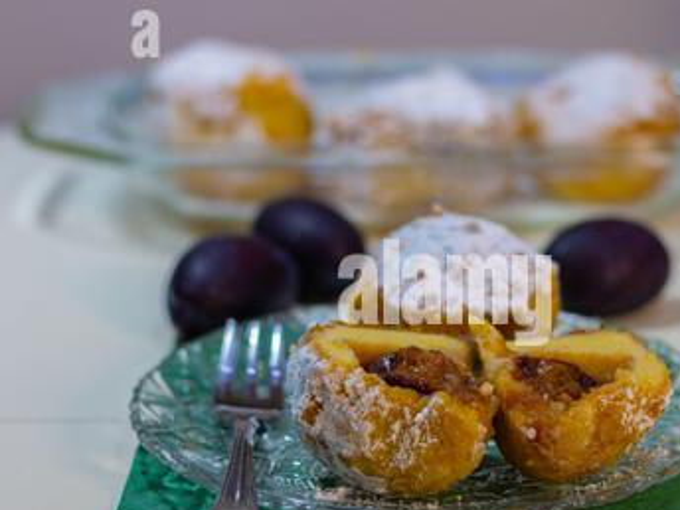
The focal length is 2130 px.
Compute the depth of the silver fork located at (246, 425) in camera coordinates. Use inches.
25 in

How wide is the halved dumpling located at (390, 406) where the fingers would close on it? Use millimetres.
60 mm

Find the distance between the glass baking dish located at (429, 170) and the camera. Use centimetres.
88 cm

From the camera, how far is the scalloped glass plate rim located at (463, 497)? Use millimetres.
609 mm

